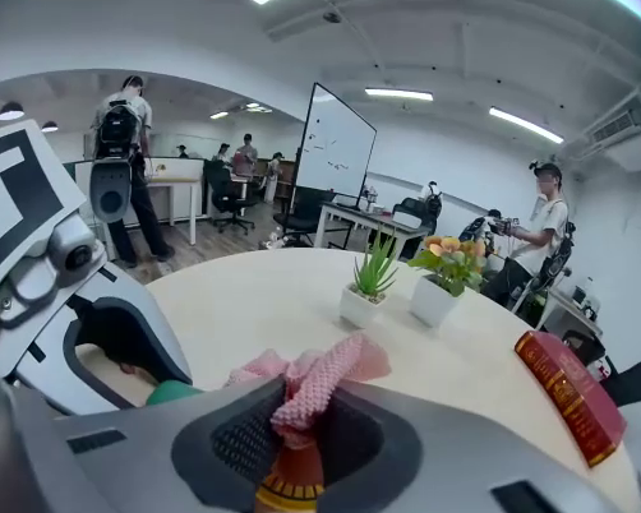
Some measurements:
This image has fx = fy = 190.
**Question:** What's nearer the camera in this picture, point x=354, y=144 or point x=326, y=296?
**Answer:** Looking at point x=354, y=144 and point x=326, y=296, the camera sits closer to point x=326, y=296.

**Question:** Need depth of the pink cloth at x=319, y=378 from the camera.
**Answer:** From where the picture was taken, the pink cloth at x=319, y=378 is about 73 mm away.

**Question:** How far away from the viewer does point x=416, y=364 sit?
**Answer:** Looking through the camera, point x=416, y=364 is about 209 mm away.

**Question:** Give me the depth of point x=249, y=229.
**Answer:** Point x=249, y=229 appears at a camera distance of 3122 mm.

